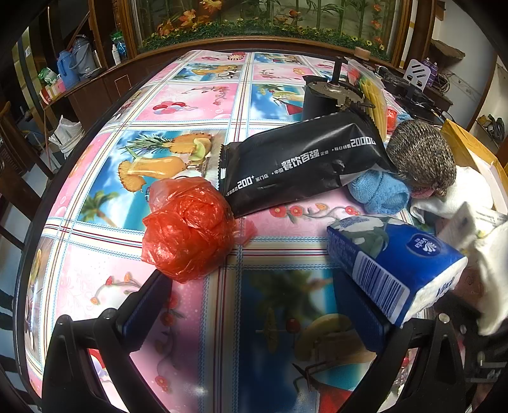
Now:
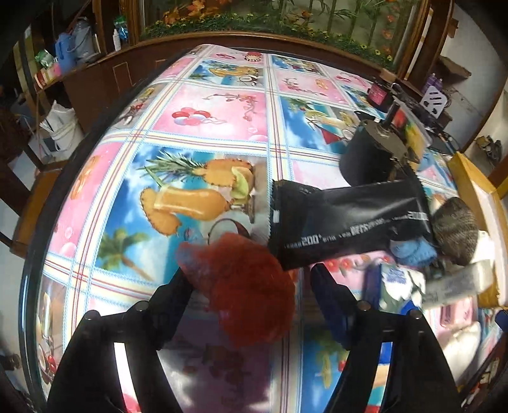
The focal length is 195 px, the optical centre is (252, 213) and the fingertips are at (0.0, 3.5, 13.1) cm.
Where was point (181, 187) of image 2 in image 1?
[150, 157]
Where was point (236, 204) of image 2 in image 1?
[192, 164]
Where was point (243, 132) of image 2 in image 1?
[211, 113]
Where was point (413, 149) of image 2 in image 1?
[369, 99]
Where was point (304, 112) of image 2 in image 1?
[273, 93]
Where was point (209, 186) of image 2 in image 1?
[173, 154]
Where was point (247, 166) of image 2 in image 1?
[208, 137]
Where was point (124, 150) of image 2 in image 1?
[112, 137]
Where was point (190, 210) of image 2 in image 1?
[154, 172]
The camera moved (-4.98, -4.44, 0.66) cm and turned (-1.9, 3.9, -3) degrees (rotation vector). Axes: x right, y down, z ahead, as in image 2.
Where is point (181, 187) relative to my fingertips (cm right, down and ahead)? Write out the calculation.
Same point in image 1: (150, 157)
Lens distortion: too large to triangulate
Depth by eye: about 15.1 cm
Right of the camera: about -5.8 cm
Down from the camera: about -2.1 cm
Offset = (right, down, depth) - fingertips = (-5.8, -2.1, 15.1) - (0.0, 3.5, 13.1) = (-5.8, -5.6, 2.0) cm
Between the fingers? no
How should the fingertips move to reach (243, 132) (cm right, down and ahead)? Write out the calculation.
Same point in image 1: (211, 113)
Lens distortion: too large to triangulate
Depth by eye: about 19.9 cm
Right of the camera: about -1.0 cm
Down from the camera: about -8.8 cm
Offset = (right, down, depth) - fingertips = (-1.0, -8.8, 19.9) - (0.0, 3.5, 13.1) = (-1.0, -12.3, 6.8) cm
Between the fingers? no
